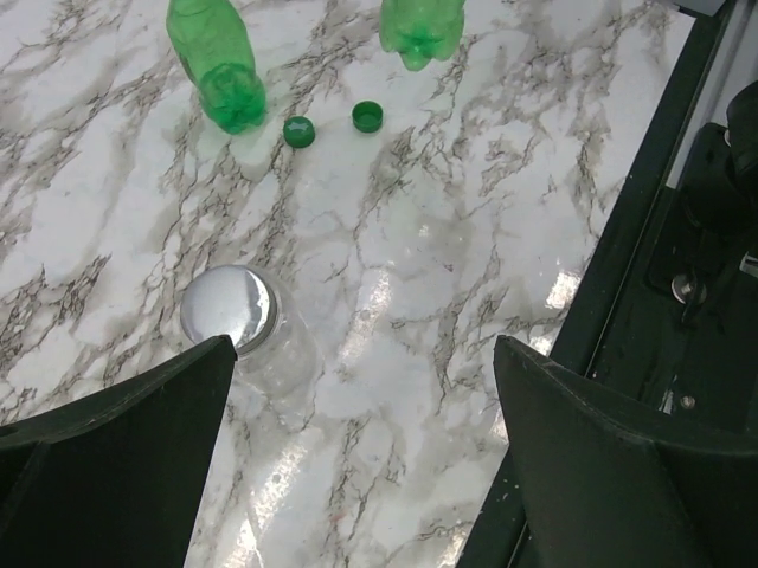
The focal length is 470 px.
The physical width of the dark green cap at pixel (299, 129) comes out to 2.9 cm.
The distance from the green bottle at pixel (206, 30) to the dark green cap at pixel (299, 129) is 11.6 cm.
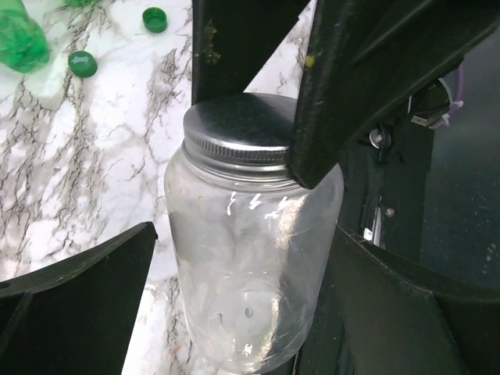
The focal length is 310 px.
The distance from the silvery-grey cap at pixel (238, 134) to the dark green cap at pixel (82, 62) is 35.4 cm.
